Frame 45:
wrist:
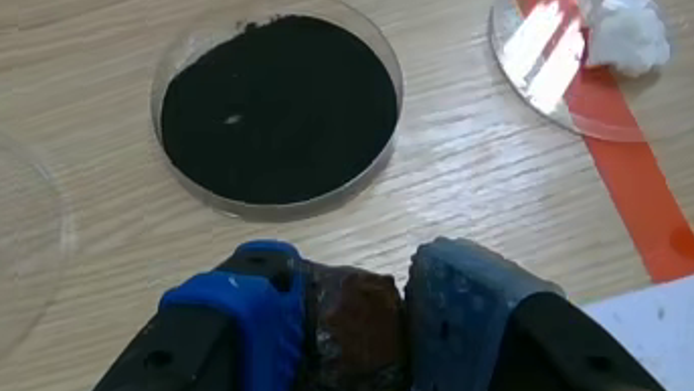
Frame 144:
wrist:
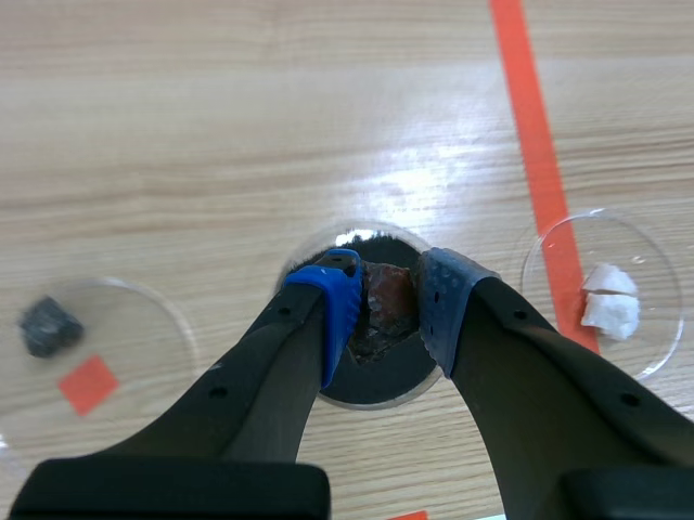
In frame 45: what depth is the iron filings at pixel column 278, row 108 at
About 28.8 cm.
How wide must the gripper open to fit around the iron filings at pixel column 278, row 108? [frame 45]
About 8.3 cm.
